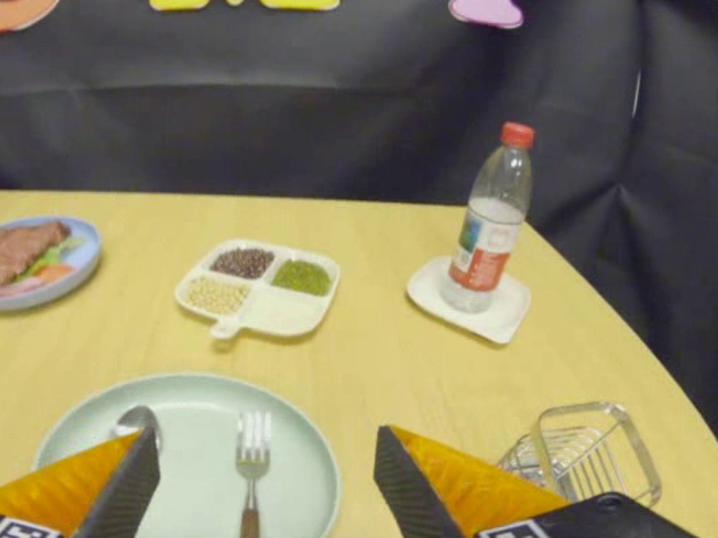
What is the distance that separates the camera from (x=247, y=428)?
29.9 cm

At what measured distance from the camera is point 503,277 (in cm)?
55.9

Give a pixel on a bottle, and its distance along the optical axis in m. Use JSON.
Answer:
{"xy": [491, 218], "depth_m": 0.432}

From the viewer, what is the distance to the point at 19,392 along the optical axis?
27.4 centimetres

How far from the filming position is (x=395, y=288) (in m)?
0.53

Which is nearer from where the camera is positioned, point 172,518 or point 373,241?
point 172,518

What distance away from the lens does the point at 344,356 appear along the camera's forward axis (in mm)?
406

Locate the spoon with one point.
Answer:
[141,420]

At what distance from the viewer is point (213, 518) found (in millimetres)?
227

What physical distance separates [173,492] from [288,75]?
75.5cm

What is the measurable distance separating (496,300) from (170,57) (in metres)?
0.70

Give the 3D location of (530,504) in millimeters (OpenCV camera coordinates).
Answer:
(49, 71, 93)

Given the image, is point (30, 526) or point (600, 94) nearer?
point (30, 526)

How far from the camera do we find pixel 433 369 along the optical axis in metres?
0.40

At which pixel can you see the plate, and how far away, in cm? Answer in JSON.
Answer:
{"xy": [299, 505], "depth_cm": 24.7}

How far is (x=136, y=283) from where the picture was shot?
1.479ft

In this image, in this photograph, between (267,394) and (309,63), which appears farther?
(309,63)

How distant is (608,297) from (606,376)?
68.1cm

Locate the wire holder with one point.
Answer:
(585, 452)

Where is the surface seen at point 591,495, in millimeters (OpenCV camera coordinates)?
(198, 208, 267)

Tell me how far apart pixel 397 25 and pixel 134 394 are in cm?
80.0
